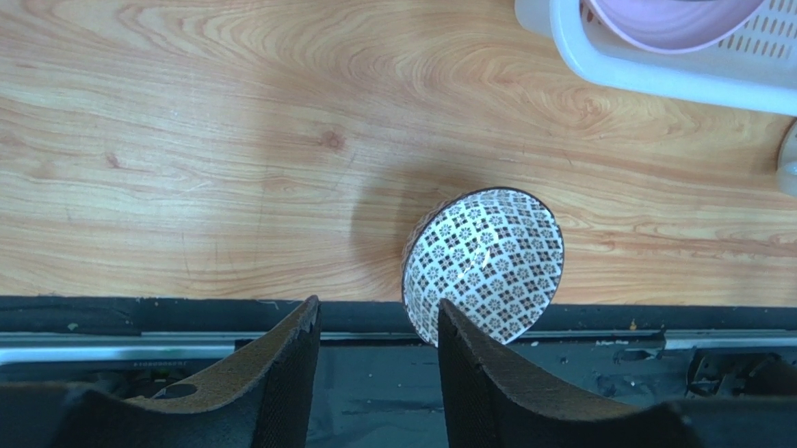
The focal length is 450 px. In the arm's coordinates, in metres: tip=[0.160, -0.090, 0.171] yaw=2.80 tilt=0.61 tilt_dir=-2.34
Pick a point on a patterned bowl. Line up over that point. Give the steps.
Patterned bowl: at (487, 262)
Where the gripper would land: (312, 203)
Gap right in the image ≈ 0.107 m
Gap up in the image ≈ -0.035 m
Image right, in the arm's axes = (cos(yaw), sin(yaw)) = (cos(2.80), sin(2.80)) = (-0.942, 0.335)
Image up, in the arm's axes = (-sin(yaw), cos(yaw)) = (-0.335, -0.942)
Move = gap right × image right + gap up × image up = 0.107 × (-0.942, 0.335) + (-0.035) × (-0.335, -0.942) = (-0.089, 0.069) m
New position = tip + move = (0.160, -0.090) + (-0.089, 0.069) = (0.071, -0.021) m
Distance to move = √((-0.089)² + 0.069²) = 0.113 m
Lined up before moving (within 0.02 m)? 0.113 ≥ 0.02, so no
